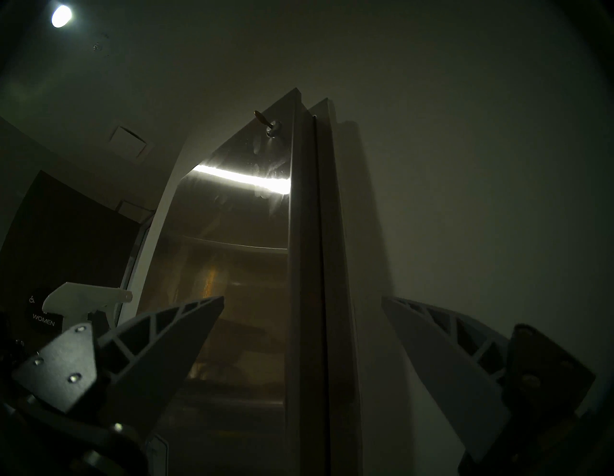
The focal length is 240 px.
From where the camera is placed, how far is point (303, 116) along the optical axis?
0.956ft

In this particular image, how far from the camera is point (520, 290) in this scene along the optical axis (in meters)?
0.123

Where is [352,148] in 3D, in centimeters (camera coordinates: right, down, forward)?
(5.8, -10.3, 26.9)

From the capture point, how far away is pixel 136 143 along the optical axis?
1.532 m

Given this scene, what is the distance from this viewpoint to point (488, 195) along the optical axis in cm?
15.8

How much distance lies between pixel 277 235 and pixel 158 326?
0.126 meters

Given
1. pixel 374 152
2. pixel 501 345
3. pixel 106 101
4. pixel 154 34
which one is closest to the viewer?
pixel 501 345

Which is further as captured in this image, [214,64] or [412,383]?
[214,64]

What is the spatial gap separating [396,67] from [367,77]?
4.4 cm

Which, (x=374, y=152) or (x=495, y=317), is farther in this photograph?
(x=374, y=152)

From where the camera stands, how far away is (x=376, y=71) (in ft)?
1.016

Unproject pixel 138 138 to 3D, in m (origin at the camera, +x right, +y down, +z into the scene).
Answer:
(-1.176, -0.700, 1.502)

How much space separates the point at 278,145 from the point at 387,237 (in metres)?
0.158

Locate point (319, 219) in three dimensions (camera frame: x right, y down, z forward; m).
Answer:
(0.017, -0.017, 0.239)

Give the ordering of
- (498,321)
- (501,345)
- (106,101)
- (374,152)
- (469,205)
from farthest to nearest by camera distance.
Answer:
(106,101) → (374,152) → (469,205) → (498,321) → (501,345)

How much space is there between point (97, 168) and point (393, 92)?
7.466ft

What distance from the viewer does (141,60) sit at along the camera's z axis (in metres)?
1.088

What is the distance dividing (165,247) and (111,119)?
1.710 metres

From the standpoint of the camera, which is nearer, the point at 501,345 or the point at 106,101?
the point at 501,345

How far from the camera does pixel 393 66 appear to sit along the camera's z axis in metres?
0.294

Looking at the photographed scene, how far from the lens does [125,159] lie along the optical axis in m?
1.617

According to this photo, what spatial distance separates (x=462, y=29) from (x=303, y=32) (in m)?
0.530

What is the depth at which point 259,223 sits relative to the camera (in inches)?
8.54
